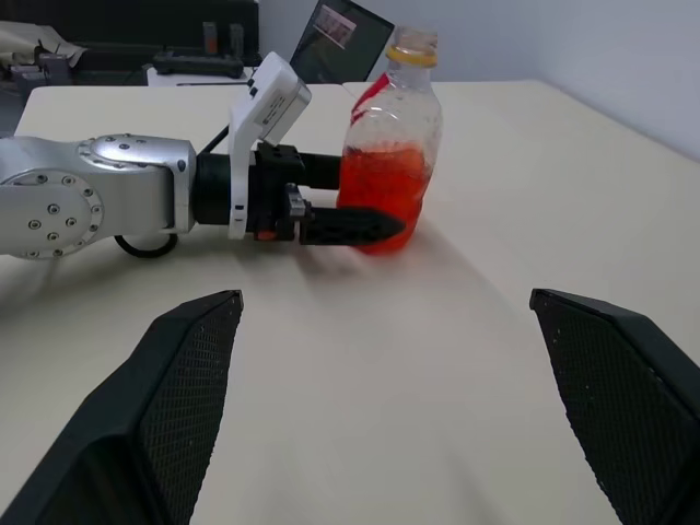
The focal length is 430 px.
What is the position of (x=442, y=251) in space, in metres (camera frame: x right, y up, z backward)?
(0.086, 0.010, -0.374)

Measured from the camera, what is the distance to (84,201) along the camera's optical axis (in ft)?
0.830

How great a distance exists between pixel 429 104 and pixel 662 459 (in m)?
0.271

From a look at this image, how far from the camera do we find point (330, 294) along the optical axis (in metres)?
0.318

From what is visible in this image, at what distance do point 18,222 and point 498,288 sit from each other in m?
0.325

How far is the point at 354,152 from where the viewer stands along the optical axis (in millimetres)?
310

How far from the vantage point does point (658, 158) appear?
613mm

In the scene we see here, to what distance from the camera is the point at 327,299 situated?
315 mm

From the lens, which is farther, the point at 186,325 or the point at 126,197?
the point at 126,197

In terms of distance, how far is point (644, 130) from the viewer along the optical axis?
2.242ft

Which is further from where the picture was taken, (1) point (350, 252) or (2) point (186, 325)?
(1) point (350, 252)

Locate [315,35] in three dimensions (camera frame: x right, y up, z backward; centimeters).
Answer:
(-6.2, 50.7, -96.1)

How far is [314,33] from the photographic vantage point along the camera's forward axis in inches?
37.96

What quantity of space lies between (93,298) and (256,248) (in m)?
0.120

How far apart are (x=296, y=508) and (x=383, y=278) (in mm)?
176

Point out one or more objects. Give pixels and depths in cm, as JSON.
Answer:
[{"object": "red drink", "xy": [382, 181], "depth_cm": 31.6}]

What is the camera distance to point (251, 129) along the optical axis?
0.281 metres

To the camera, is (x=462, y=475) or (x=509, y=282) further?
(x=509, y=282)
